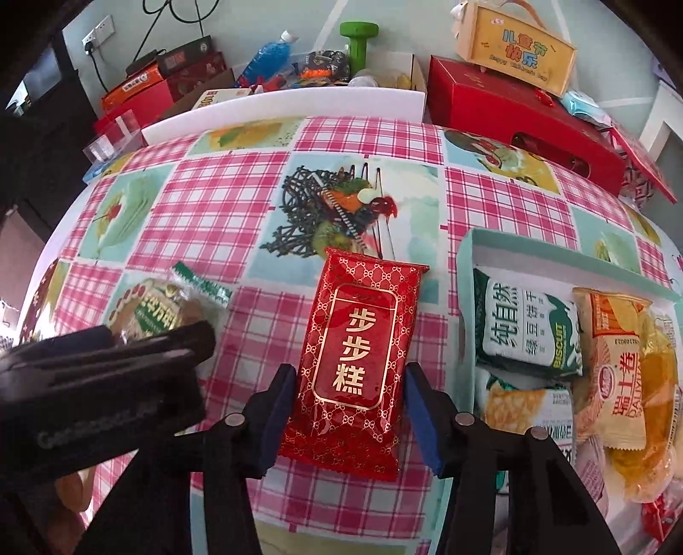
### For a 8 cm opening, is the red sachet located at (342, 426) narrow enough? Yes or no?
yes

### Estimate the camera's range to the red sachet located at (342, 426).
10.4 cm

